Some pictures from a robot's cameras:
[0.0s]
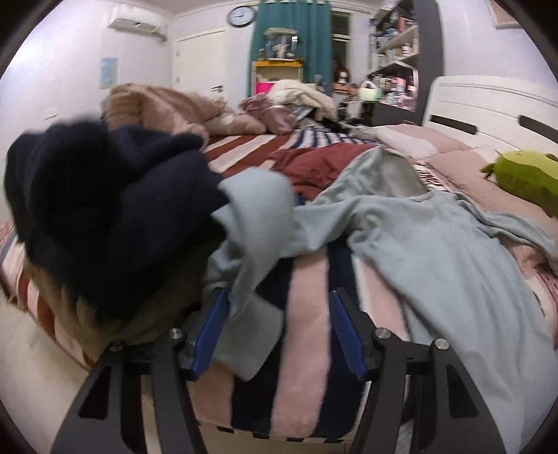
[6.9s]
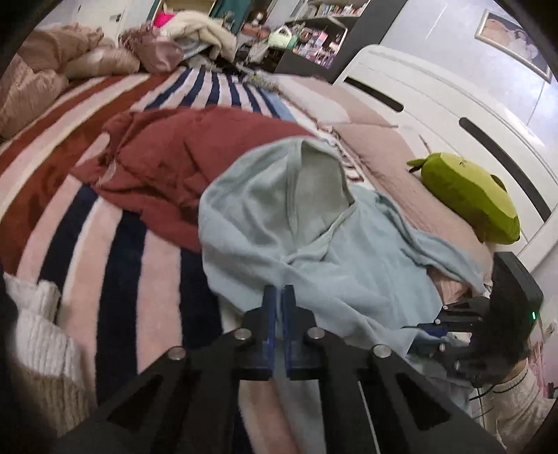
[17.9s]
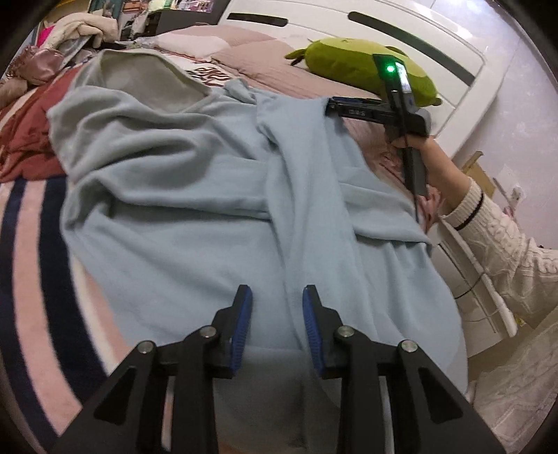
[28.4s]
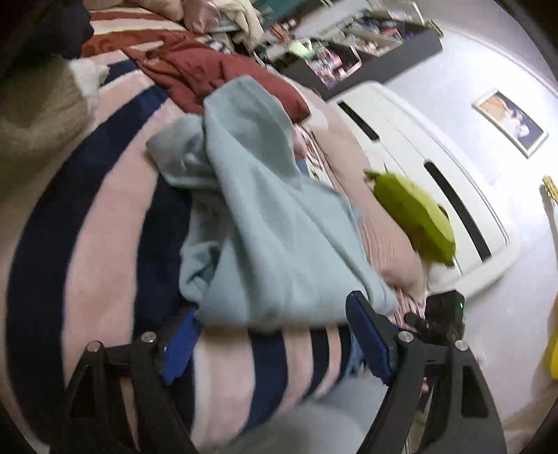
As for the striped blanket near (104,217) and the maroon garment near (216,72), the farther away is the maroon garment.
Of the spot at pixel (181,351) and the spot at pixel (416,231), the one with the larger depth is the spot at pixel (416,231).
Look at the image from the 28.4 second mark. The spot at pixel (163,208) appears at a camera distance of 127 millimeters.
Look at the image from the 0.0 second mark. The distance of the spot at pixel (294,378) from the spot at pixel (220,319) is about 85 millimeters.
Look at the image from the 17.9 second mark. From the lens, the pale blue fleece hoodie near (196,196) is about 151 millimeters away.
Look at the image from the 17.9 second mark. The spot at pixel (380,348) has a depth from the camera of 70 millimeters.
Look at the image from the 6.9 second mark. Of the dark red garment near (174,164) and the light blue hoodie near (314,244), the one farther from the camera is the light blue hoodie.
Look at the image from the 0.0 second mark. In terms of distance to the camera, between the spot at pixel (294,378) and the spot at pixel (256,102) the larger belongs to the spot at pixel (256,102).
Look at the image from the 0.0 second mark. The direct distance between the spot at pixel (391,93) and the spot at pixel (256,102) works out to 1688 millimeters.
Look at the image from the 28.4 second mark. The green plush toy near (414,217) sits 528 millimeters from the camera.
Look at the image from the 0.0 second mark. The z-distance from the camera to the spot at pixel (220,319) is 94 millimeters.
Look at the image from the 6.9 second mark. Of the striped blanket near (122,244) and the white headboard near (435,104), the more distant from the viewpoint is the white headboard.
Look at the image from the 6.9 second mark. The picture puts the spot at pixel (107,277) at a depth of 128 millimeters.
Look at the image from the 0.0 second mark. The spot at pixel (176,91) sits 548 millimeters from the camera.
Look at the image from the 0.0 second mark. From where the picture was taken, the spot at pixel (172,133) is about 510 millimeters away.
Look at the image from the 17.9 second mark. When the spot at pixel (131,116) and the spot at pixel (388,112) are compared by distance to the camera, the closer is the spot at pixel (131,116).
